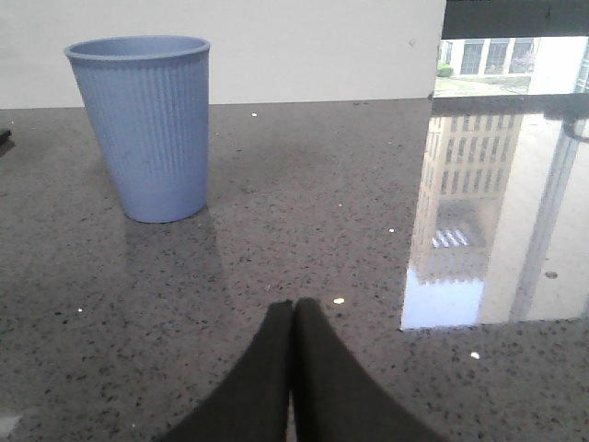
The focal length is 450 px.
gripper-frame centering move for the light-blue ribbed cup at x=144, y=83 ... Left by 3in and up by 2in.
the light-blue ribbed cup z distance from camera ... 10in.
